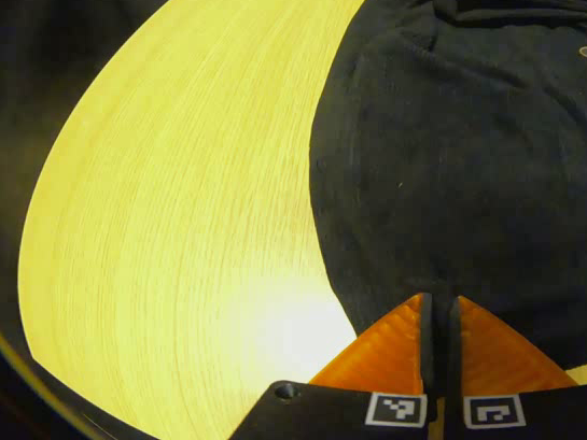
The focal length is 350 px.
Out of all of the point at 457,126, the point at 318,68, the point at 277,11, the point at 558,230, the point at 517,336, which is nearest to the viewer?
the point at 517,336

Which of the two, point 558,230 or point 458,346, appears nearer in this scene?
point 458,346

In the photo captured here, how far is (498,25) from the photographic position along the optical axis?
0.185m

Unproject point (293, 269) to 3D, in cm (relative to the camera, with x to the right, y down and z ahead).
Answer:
(-0.1, 2.6, 16.0)

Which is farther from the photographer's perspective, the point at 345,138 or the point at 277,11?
the point at 277,11

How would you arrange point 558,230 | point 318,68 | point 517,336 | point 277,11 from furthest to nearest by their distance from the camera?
point 277,11
point 318,68
point 558,230
point 517,336

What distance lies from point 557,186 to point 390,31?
6.39 inches

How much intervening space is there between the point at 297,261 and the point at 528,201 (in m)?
0.112

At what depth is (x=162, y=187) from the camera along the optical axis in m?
0.200

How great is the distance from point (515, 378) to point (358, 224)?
10.0 centimetres

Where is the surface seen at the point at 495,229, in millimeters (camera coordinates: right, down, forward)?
(87, 7, 130)

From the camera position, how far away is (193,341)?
0.158 meters

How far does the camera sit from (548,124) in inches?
5.38

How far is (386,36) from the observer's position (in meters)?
0.192

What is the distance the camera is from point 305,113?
7.76 inches

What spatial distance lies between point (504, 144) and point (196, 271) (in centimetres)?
17.5

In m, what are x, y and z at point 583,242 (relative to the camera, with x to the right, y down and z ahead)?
(0.125, 0.018, 0.111)

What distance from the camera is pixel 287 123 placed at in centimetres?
19.7

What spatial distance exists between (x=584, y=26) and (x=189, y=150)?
1.064 feet

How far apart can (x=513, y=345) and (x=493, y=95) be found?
0.153m

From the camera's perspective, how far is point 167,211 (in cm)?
19.1

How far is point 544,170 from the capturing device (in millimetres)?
128
